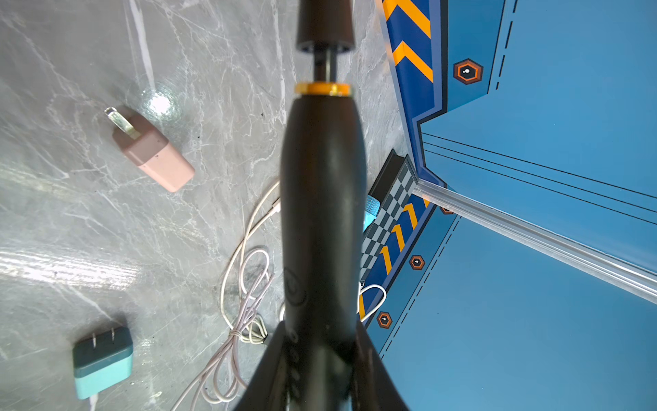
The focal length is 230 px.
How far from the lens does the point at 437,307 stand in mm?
672

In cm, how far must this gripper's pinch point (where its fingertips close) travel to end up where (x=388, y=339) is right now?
72.2

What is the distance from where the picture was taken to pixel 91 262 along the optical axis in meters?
0.20

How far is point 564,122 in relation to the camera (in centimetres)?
34.2

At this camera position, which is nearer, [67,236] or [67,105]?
[67,105]

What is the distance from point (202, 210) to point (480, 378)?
2.451 ft

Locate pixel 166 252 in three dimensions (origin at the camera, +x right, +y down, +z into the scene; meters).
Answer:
(-0.163, 0.050, 0.243)

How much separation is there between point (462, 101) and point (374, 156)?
17.9 cm

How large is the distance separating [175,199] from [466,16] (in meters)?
0.41

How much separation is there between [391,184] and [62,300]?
19.81 inches

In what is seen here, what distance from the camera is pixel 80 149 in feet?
0.55

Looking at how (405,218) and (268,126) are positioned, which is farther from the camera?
(405,218)

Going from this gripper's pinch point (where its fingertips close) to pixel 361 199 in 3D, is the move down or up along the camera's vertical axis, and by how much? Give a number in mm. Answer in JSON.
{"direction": "up", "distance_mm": 51}

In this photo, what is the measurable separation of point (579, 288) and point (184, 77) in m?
0.88

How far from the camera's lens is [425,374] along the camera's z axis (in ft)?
2.07

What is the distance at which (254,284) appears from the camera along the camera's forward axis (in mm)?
357

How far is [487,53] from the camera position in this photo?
32.6 cm

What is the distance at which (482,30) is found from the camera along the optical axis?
0.30m

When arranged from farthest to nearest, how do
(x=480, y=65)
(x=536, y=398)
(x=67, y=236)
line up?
(x=536, y=398)
(x=480, y=65)
(x=67, y=236)

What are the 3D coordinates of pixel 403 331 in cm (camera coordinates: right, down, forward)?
(24.6, 36.1, 68.8)

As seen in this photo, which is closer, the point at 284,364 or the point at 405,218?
the point at 284,364

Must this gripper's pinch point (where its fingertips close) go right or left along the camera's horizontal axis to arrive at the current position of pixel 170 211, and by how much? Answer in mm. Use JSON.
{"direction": "left", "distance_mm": 150}

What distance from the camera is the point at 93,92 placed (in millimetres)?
160

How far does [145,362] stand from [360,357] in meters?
0.34

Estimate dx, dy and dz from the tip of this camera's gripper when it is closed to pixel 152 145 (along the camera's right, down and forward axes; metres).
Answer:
(-0.120, -0.088, 0.067)

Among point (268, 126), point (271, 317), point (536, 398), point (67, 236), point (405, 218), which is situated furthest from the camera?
point (405, 218)

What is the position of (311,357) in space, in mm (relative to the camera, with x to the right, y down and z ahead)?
(-3, 42, 66)
